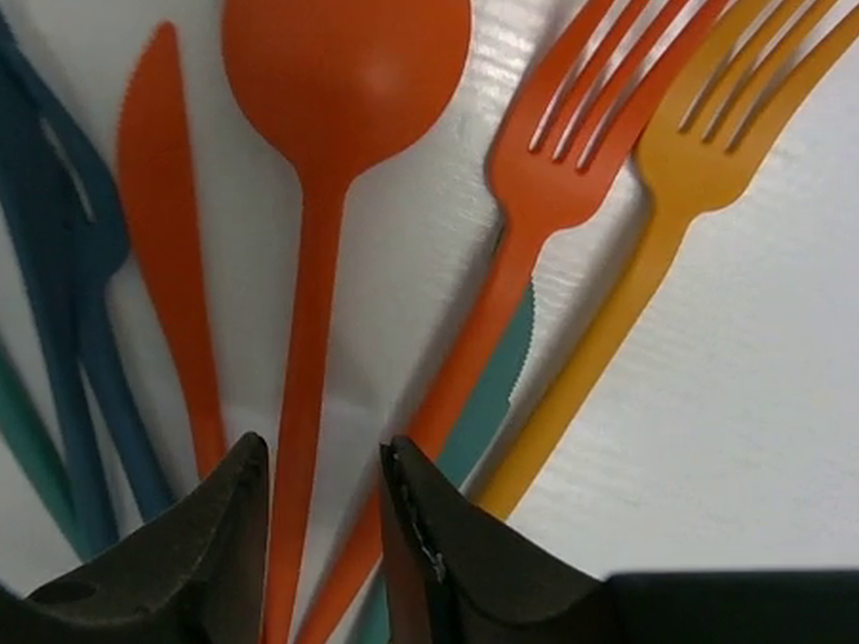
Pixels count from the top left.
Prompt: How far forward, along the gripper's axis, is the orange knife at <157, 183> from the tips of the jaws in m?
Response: 0.031 m.

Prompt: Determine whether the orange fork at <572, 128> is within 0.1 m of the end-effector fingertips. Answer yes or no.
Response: Yes.

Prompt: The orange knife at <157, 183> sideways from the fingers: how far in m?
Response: 0.030 m left.

